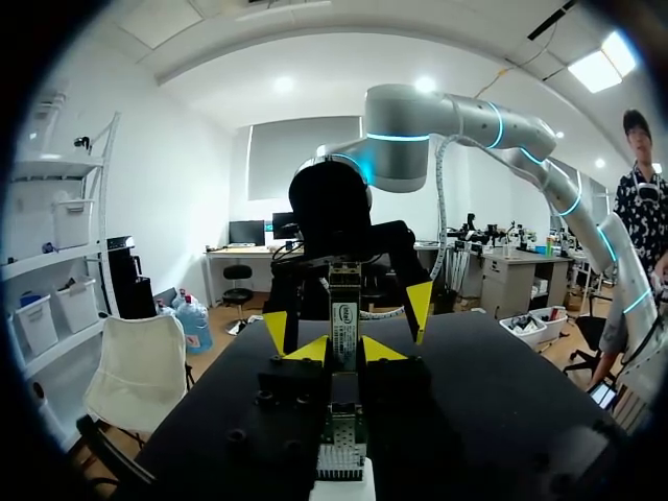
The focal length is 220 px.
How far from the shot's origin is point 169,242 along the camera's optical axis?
175.2 centimetres

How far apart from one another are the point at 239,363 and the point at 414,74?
262.4 cm

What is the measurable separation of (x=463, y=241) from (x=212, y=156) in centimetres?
327.3

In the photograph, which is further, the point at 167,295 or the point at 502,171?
the point at 502,171

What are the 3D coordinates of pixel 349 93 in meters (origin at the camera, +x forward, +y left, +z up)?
(2.114, -0.061, 1.942)

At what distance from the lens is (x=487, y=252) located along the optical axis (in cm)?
174.9

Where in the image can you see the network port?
[337,455]

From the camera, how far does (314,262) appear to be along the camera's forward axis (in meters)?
0.21

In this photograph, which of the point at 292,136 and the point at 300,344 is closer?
the point at 300,344

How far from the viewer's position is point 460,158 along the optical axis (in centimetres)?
261.1

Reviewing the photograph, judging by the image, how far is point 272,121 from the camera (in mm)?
2731

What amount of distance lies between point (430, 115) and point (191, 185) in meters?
2.70

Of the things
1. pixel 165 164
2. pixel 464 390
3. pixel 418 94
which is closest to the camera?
pixel 418 94

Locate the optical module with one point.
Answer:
(343,313)

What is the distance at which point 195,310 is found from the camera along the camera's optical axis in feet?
4.82

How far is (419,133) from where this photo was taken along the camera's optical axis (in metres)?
0.27

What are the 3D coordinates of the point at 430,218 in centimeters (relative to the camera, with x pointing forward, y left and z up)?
(280.7, -117.9, 50.0)

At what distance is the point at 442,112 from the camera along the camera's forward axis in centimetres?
24.8

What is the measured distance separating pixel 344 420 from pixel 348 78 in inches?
103.23
